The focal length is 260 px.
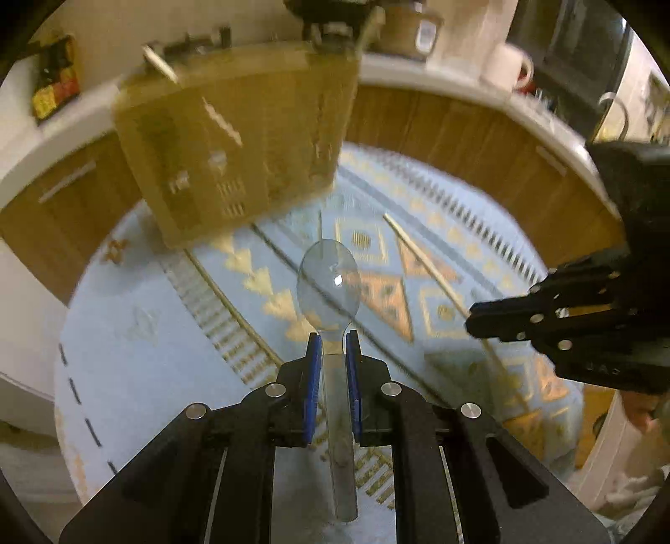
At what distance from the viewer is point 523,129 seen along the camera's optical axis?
24.41 inches

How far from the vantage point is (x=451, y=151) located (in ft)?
2.569

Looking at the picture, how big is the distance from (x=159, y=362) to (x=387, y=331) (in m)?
0.183

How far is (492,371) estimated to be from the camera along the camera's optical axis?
0.630ft

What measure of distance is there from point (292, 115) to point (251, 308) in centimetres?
15.1

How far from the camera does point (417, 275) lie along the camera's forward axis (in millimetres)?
232

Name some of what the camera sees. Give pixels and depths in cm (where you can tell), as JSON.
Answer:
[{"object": "clear spoon", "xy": [329, 285]}, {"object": "counter", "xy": [419, 69], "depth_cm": 42.4}, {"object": "chopstick", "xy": [423, 260], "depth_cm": 24.3}]

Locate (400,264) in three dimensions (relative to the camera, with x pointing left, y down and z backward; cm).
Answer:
(-6.1, -1.3, -23.6)

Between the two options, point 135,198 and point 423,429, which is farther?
point 135,198

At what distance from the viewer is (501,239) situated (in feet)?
0.942

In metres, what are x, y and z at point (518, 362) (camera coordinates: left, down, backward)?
(-0.184, 0.084, -0.200)

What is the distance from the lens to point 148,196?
0.490ft

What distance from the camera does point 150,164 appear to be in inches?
5.09

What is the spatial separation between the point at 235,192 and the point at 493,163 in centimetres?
101.1

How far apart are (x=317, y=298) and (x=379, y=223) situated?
0.155 m

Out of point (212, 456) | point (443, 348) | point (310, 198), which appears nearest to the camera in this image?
point (212, 456)

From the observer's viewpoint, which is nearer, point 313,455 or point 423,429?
point 423,429

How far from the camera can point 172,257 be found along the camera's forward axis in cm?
20.3
